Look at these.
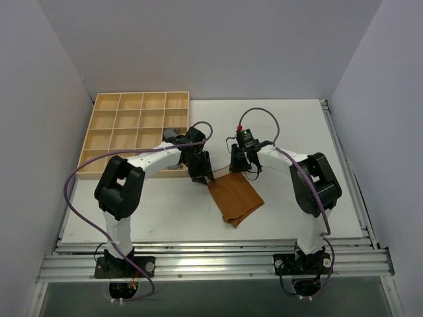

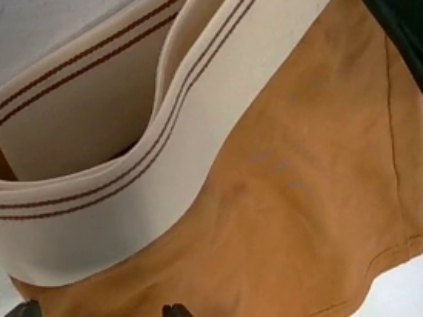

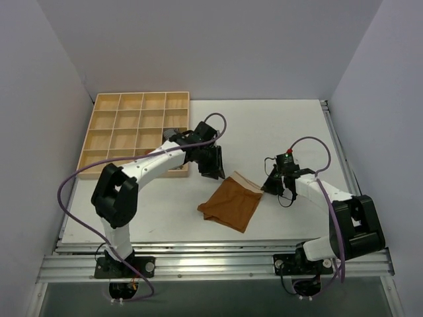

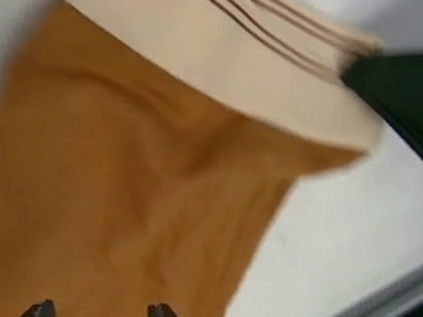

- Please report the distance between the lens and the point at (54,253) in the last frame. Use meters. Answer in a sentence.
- I'd say 0.243 m.
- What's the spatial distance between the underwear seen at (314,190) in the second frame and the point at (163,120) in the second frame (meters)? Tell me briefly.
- approx 0.103 m
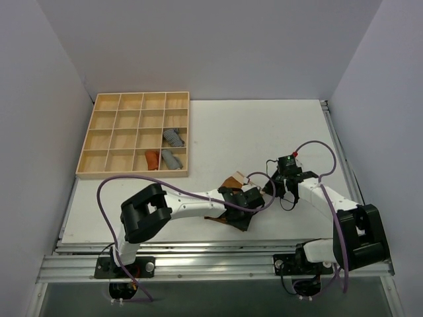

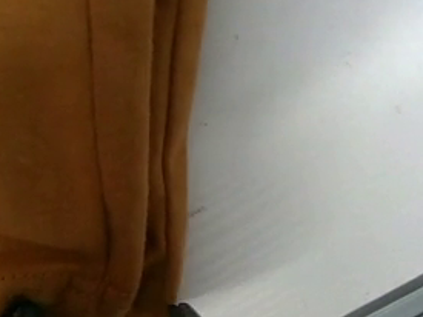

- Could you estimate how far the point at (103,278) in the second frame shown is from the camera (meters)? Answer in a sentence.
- It's 0.170 m away.
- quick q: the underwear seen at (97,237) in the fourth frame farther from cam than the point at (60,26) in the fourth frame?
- Yes
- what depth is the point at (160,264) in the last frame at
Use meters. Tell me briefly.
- Depth: 0.142 m.
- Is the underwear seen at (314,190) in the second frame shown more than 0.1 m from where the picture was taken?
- Yes
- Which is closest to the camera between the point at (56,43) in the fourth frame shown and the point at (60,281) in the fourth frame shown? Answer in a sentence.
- That's the point at (56,43) in the fourth frame shown.
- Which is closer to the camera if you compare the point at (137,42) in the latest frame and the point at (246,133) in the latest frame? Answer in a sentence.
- The point at (137,42) in the latest frame is in front.
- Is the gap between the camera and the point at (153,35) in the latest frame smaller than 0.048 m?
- No
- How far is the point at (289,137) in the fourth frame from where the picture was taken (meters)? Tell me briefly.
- Approximately 0.288 m.
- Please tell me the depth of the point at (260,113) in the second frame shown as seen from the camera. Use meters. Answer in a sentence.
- The camera is 0.190 m from the point at (260,113) in the second frame shown.
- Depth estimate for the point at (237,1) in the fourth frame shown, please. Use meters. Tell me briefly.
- Estimated at 0.246 m.
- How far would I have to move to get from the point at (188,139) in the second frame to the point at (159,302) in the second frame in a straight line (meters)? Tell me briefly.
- Close to 0.065 m.
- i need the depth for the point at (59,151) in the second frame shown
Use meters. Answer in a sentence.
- The depth is 0.155 m.
